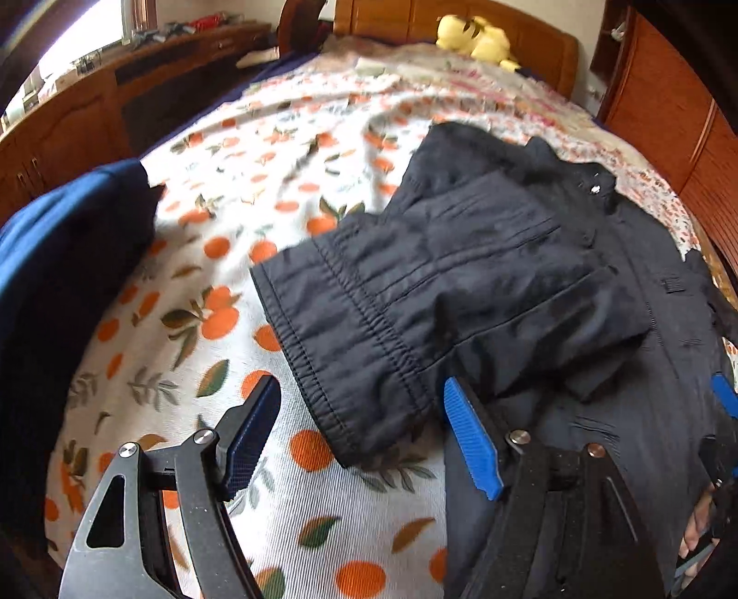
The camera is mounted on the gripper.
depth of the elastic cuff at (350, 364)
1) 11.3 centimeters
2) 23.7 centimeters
1
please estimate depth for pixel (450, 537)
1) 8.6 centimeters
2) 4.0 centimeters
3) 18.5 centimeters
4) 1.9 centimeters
1
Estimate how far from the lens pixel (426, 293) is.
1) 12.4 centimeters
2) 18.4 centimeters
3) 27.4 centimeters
1
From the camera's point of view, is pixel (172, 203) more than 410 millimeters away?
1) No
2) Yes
1
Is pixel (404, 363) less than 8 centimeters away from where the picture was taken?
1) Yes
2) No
2
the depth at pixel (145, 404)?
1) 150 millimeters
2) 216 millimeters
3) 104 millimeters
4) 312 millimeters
3
